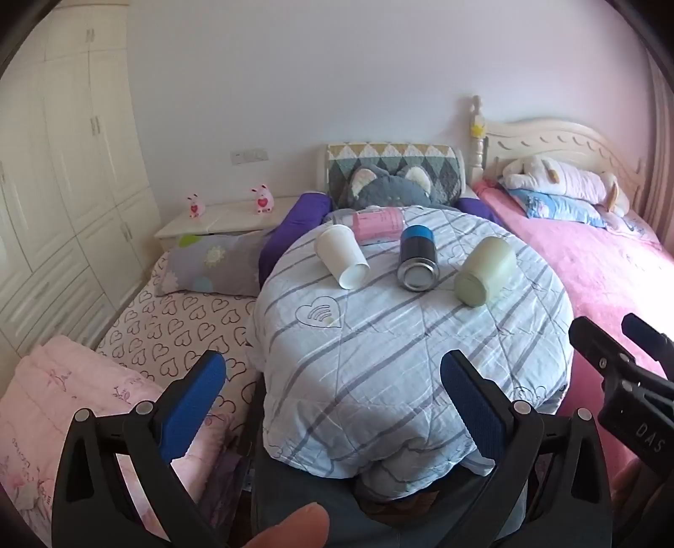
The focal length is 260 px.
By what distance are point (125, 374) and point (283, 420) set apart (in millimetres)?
606

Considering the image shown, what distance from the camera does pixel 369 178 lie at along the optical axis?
1097 millimetres

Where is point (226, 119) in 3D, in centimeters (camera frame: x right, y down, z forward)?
(-63.9, -96.3, 127.9)

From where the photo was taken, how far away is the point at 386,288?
0.395 metres

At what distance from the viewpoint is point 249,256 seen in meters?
1.093

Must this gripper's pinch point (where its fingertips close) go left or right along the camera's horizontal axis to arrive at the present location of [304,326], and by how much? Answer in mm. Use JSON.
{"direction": "left", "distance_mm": 35}

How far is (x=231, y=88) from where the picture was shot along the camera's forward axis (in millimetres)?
1154

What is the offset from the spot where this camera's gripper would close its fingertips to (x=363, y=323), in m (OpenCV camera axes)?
(0.043, 0.027, 0.210)

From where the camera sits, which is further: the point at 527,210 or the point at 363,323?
the point at 527,210

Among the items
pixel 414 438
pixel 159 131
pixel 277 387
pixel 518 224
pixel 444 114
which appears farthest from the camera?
pixel 159 131

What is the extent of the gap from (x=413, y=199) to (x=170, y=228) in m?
1.437

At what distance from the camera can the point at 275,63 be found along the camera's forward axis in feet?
3.450

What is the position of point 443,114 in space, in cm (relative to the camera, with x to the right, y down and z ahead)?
(59.1, -85.9, 107.9)

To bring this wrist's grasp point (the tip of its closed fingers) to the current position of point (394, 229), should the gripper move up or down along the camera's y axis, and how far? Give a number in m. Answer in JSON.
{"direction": "up", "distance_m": 0.126}

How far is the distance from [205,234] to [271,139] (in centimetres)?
66.3

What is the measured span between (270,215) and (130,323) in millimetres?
942

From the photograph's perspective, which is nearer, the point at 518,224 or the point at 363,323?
the point at 363,323

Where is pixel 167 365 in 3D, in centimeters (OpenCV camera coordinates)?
(-62.0, 33.4, 79.9)

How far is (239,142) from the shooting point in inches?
53.66

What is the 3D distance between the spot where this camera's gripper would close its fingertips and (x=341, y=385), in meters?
0.167

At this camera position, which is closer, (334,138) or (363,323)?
(363,323)

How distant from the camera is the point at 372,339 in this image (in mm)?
317

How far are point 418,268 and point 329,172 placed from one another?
0.989m

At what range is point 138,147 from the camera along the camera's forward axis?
1.389 m

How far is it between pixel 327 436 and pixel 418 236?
0.326 m

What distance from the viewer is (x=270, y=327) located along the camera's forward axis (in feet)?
1.198

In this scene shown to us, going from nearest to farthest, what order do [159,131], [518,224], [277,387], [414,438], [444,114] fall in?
[414,438] → [277,387] → [518,224] → [444,114] → [159,131]
